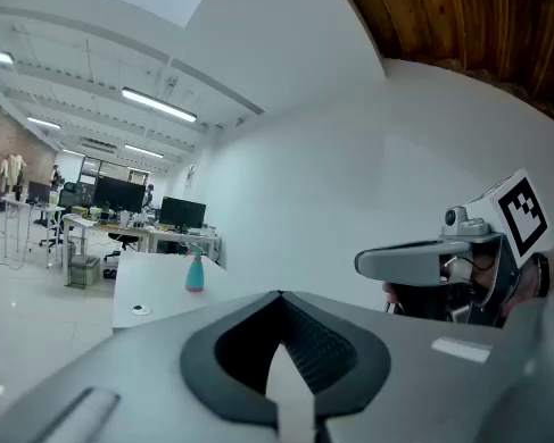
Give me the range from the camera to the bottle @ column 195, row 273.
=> ~66.9 cm
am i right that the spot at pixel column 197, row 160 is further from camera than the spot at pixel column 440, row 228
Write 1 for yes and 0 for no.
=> 1
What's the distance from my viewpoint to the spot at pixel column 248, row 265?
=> ~195.5 cm
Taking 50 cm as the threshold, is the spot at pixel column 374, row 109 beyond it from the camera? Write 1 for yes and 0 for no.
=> 1
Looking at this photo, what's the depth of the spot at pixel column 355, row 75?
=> ~112.3 cm
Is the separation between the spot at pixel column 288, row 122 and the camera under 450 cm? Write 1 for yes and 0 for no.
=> 1
